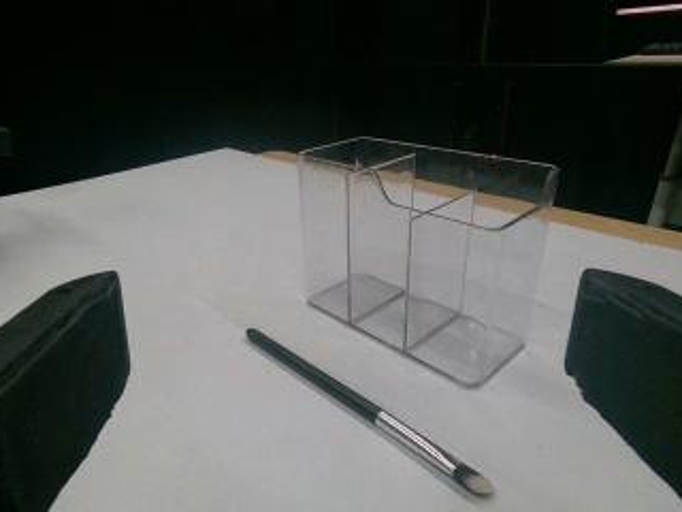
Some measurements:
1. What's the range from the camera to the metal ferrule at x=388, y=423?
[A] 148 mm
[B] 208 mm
[B] 208 mm
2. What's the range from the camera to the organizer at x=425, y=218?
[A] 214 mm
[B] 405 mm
[A] 214 mm
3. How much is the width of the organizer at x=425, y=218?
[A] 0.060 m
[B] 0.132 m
[B] 0.132 m
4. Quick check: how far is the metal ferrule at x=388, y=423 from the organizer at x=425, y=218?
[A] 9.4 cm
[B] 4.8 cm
[A] 9.4 cm
